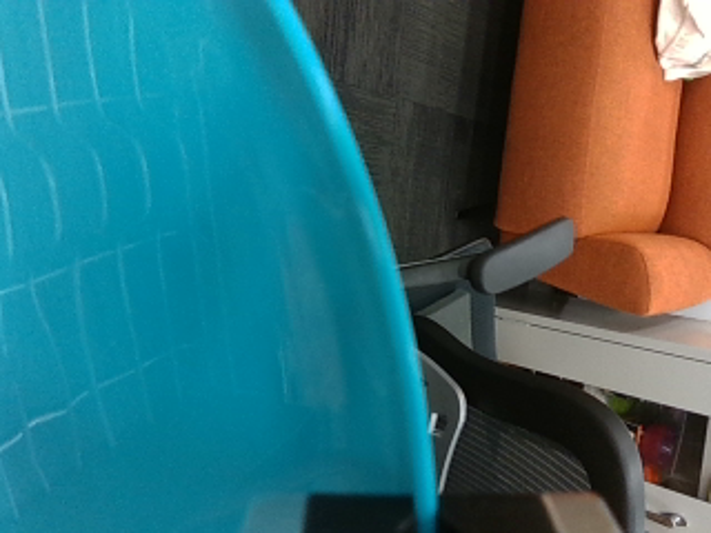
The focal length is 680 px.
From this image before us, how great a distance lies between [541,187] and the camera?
1.658 m

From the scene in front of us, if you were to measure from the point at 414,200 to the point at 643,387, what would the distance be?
71.7 centimetres

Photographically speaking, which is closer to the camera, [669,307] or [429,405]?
[429,405]

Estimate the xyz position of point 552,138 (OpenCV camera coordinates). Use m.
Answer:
(0.447, -0.306, 1.648)

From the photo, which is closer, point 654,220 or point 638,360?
point 638,360

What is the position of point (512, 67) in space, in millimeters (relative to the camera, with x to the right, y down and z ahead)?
(429, -584, 2018)

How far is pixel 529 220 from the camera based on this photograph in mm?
1674

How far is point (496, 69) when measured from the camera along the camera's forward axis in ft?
6.403

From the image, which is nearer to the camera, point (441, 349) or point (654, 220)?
point (441, 349)

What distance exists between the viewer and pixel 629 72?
5.411 ft

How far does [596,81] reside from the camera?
1.611 meters

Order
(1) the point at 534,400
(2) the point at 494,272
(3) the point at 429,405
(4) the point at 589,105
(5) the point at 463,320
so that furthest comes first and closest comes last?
(4) the point at 589,105, (5) the point at 463,320, (2) the point at 494,272, (3) the point at 429,405, (1) the point at 534,400

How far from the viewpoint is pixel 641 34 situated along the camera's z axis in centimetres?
165.6

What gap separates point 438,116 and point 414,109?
0.103m

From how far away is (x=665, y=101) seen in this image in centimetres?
183.9

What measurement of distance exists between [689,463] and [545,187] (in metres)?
0.766

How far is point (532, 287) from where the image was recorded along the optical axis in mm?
2240

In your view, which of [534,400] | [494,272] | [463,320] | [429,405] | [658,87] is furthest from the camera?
[658,87]

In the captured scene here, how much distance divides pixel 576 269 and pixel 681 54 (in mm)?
613

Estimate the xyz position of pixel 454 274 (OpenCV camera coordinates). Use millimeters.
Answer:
(119, 12, 924)

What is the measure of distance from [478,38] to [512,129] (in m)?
0.316

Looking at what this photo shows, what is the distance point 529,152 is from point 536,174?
0.061 metres

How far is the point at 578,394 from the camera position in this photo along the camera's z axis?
2.194ft
